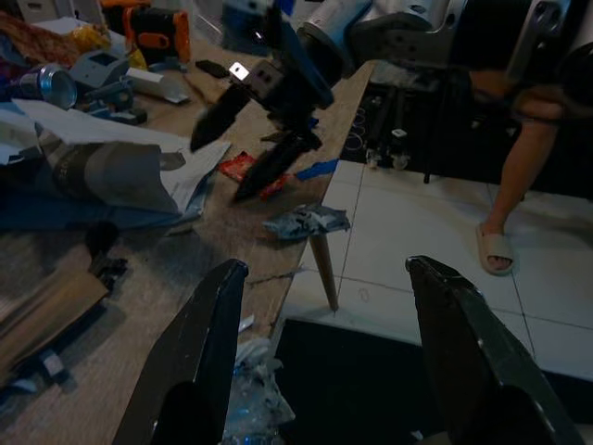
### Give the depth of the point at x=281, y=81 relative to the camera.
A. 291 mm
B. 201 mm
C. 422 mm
A

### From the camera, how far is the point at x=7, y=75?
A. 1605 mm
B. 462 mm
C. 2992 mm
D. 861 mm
B

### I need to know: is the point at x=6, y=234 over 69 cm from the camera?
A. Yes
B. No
B

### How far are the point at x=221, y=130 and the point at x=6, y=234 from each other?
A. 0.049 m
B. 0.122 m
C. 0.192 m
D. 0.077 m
C

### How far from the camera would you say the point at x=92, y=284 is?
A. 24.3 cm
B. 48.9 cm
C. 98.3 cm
A

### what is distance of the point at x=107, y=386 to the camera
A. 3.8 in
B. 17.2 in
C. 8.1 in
C

